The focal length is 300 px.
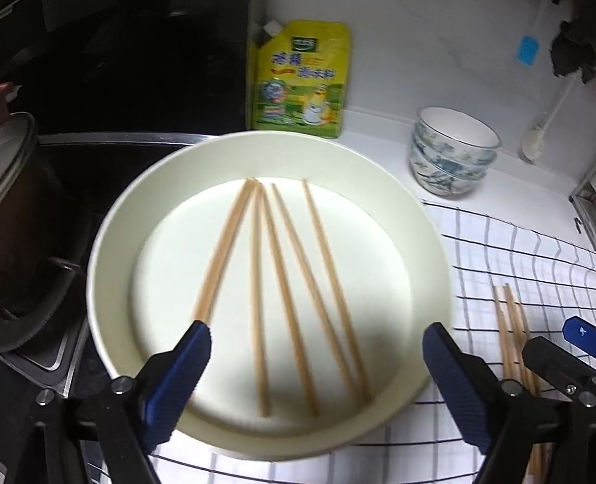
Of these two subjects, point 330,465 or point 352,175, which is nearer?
point 330,465

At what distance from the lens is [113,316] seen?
0.20 m

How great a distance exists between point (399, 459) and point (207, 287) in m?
0.23

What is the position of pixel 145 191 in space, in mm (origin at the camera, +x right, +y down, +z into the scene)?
(-142, -46, 252)

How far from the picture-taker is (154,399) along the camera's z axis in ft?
0.23

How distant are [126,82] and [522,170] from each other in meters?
0.68

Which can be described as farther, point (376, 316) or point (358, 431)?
point (376, 316)

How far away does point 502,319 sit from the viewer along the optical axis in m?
0.28

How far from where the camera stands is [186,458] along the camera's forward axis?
0.18 metres

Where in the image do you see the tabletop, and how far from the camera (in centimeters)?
[385,149], 43.4 centimeters

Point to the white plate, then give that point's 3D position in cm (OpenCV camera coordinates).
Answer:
[111, 228], at (-15.6, -1.1, 21.7)

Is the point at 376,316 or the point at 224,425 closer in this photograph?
the point at 224,425

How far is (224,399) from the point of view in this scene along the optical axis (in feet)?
0.65

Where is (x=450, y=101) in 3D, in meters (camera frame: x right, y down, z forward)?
(0.231, -0.217, 0.383)

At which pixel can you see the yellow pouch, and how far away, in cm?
(300, 77), 37.1 cm

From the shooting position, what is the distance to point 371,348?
234mm

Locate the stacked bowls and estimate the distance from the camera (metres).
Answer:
[453, 155], 0.309 metres

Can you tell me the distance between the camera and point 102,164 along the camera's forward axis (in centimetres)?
36.8

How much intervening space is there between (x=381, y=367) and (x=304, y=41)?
1.296ft

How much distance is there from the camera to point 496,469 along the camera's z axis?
4.1 centimetres

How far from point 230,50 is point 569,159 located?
24.48 inches
